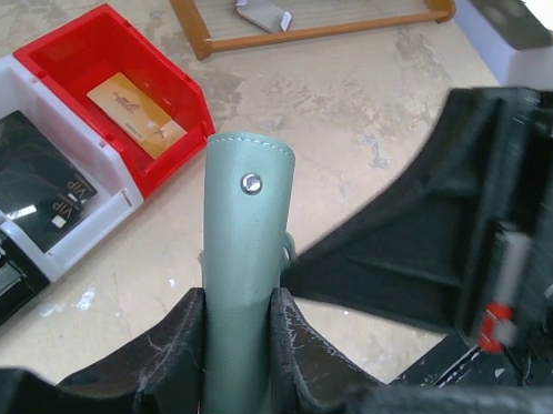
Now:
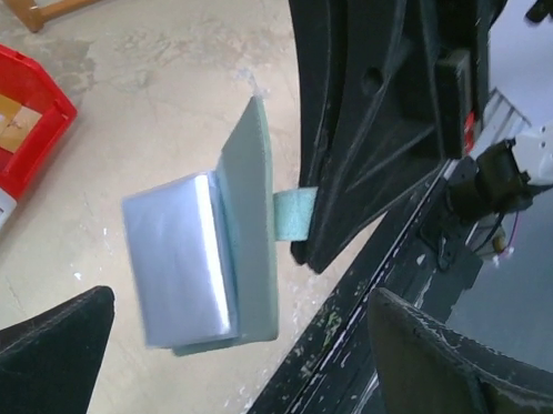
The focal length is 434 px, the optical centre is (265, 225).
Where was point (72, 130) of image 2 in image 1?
[205, 151]
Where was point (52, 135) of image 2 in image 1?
[190, 152]
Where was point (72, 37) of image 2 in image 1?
[229, 71]
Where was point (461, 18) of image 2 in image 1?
moved
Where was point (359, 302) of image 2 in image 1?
hidden
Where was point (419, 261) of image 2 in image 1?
[497, 373]
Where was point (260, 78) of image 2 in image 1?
[383, 148]
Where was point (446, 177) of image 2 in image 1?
[547, 295]
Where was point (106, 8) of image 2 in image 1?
[263, 53]
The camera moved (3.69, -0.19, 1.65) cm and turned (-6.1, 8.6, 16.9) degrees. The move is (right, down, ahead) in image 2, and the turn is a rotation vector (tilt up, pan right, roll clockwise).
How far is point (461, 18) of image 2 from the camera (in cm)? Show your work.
Match in image 1: it moved, so can't triangulate
Estimated depth ≈ 16.1 cm
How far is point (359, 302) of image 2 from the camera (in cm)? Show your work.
Match in image 1: hidden, so can't triangulate
Estimated depth ≈ 55.0 cm
